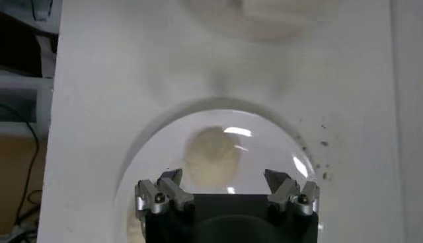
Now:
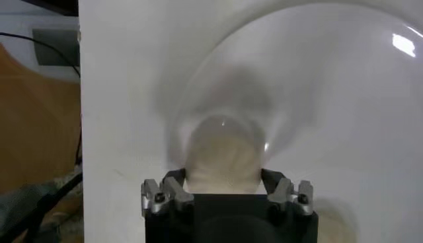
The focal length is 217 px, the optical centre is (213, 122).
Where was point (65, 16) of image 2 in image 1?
[25, 77]
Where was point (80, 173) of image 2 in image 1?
[22, 232]
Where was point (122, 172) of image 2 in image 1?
[75, 227]
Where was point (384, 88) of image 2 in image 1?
[265, 155]
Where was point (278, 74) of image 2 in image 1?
[197, 147]
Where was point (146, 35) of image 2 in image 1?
[103, 120]
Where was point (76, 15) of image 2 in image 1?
[37, 76]
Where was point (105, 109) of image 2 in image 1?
[65, 175]
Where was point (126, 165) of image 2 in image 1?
[80, 220]
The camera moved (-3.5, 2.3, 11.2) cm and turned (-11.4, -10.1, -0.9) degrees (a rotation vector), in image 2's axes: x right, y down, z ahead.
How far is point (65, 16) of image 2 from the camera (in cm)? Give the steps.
Match in image 1: (25, 77)
Lens distortion: small
Without the rotation = (25, 77) rotated by (11.4, 10.1, 0.9) degrees = (76, 36)
Disparity in y = 36 − 16 = 20 px
Pixels from centre = 36 − 122 = -86 px
Depth = (focal length × move down − pixels from centre × move ahead) ÷ disparity = (217 × 2.3 − (-86) × 11.2) ÷ 20 = (499.1 − (-963.2)) ÷ 20 = 1462.3 ÷ 20 = 73.1 cm
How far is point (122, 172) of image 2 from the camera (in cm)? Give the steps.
Match in image 1: (75, 227)
Lens distortion: small
Without the rotation = (75, 227) rotated by (11.4, 10.1, 0.9) degrees = (130, 170)
Disparity in x = 130 − 122 = 8 px, too small to triangulate
Depth by eye ≈ 26.1 cm
